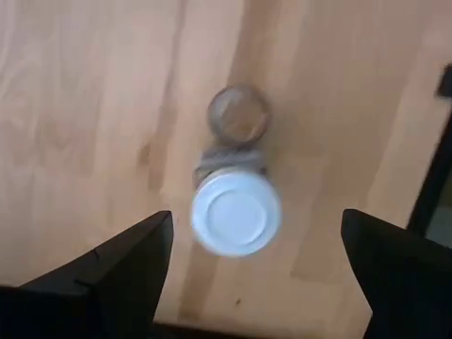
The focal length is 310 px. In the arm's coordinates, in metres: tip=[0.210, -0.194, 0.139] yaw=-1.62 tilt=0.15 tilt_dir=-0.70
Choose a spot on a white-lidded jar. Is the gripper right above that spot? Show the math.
White-lidded jar: pixel (234, 209)
Spot straight below the gripper: (238, 193)
Offset right in the image ≈ -0.003 m
Offset up in the image ≈ -0.008 m
Image right, in the arm's axes = (cos(yaw), sin(yaw)) = (cos(-1.62), sin(-1.62)) = (-0.049, -0.999)
Image up, in the arm's axes = (-sin(yaw), cos(yaw)) = (0.999, -0.049)
Move = offset right × image right + offset up × image up = -0.003 × (-0.049, -0.999) + (-0.008) × (0.999, -0.049) = (-0.008, 0.003) m
Goal = tip + move = (0.210, -0.194) + (-0.008, 0.003) = (0.202, -0.191) m
Length of the move = √((-0.008)² + 0.003²) = 0.009 m
Lined up (within 0.02 m)? 0.009 < 0.02, so yes
